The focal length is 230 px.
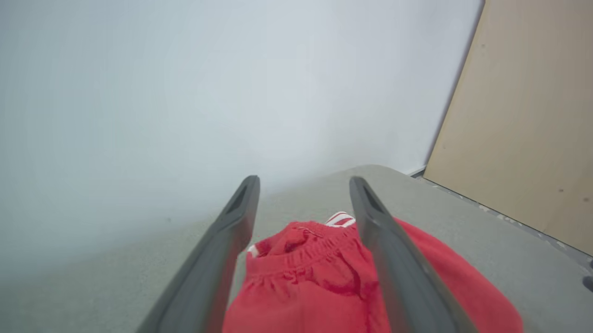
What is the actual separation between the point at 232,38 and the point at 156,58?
5.67 inches

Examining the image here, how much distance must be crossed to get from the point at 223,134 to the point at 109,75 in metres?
0.214

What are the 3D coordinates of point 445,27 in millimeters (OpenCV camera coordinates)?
(610, -606, 872)

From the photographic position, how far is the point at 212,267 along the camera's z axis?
6.5cm

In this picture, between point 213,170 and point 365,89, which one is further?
point 365,89

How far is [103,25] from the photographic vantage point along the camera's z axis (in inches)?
12.17

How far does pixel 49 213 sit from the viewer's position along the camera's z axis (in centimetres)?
34.9

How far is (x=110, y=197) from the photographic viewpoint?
15.68 inches

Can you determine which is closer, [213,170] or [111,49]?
[111,49]

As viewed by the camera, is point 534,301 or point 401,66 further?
point 401,66

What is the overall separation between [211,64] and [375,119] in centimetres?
60.1

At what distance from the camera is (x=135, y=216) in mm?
437

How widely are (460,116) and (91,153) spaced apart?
4.502 feet

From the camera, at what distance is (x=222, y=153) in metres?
0.502

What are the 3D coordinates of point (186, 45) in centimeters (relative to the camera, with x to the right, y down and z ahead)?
(-19.5, -23.1, 38.4)

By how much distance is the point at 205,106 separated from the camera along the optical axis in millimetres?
443

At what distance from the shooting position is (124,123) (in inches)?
14.61

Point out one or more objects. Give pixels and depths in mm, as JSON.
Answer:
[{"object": "tan wooden panel", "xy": [523, 115], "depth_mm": 861}]
